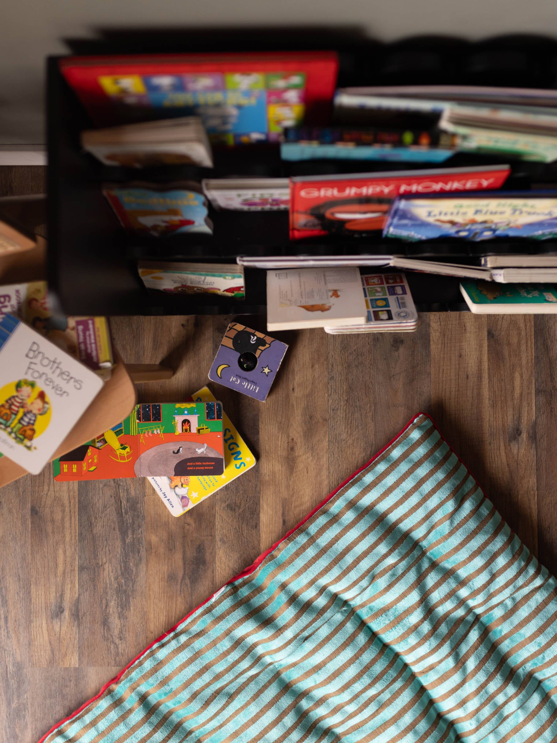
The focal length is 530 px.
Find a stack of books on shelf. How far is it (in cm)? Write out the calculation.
Pixel: (151, 144)
Endpoints: (82, 144), (209, 142)
Span in pixels = √((209 - 82)² + (144 - 142)²) = 127 px
Real span ≈ 11.7 cm
Distance = focal length × real span / span in pixels = 530 × 11.7 / 127 = 48.8 cm
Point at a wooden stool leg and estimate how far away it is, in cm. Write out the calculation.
Pixel: (149, 372)
Endpoints: (126, 371), (173, 374)
Span in pixels = √((173 - 126)² + (374 - 371)²) = 47 px
Real span ≈ 7.3 cm
Distance = focal length × real span / span in pixels = 530 × 7.3 / 47 = 82.3 cm
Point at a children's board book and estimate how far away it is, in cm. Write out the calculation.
Pixel: (208, 91)
Endpoints: (70, 85), (333, 93)
Span in pixels = √((333 - 70)² + (93 - 85)²) = 263 px
Real span ≈ 24.2 cm
Distance = focal length × real span / span in pixels = 530 × 24.2 / 263 = 48.8 cm
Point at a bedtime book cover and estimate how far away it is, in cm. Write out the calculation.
Pixel: (373, 196)
Endpoints: (289, 214), (509, 169)
Span in pixels = √((509 - 289)² + (214 - 169)²) = 225 px
Real span ≈ 22.6 cm
Distance = focal length × real span / span in pixels = 530 × 22.6 / 225 = 53.2 cm
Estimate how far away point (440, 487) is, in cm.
87.2
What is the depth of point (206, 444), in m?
0.89
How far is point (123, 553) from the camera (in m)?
0.92
